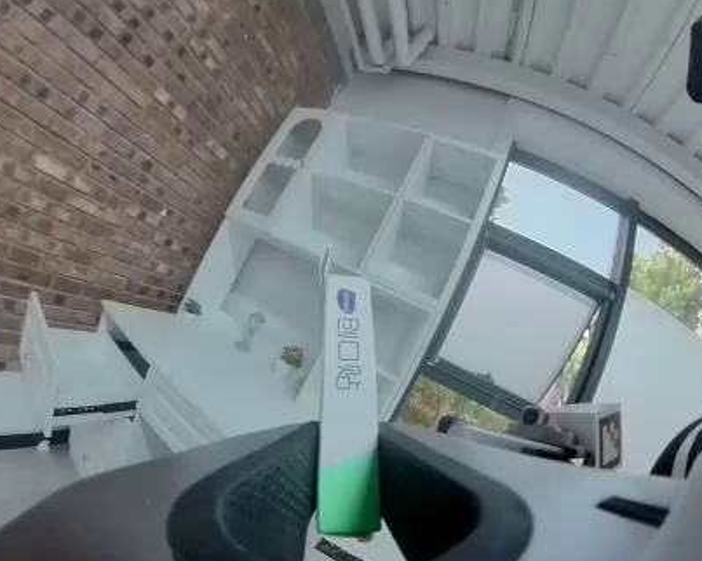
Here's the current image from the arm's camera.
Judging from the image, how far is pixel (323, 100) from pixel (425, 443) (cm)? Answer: Estimated: 191.1 cm.
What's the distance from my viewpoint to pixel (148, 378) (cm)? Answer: Maybe 58.2 cm.
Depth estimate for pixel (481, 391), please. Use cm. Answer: 142.7 cm or so.
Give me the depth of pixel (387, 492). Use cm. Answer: Roughly 8.6 cm from the viewpoint.
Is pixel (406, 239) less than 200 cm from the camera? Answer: yes
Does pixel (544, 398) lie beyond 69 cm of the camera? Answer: yes
